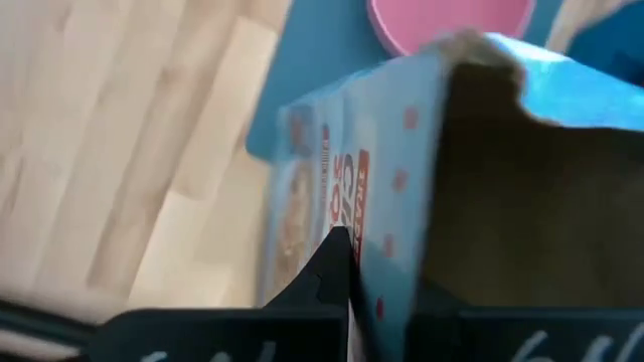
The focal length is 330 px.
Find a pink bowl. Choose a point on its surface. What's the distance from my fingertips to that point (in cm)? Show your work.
Where the fingertips would meet: at (349, 239), depth ≈ 10.9 cm
Pink bowl: at (410, 21), depth ≈ 32.1 cm
Ahead = object depth - fingertip depth = 32.1 - 10.9 = 21.2 cm
Right of the fingertips ≈ 8.1 cm
Down from the fingertips ≈ -17.9 cm
Distance = sqrt(ahead^2 + right^2 + down^2) = sqrt(21.2^2 + 8.1^2 + (-17.9)^2) = 28.9 cm
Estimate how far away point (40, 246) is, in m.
0.32
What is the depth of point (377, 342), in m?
0.07
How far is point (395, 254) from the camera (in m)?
0.07
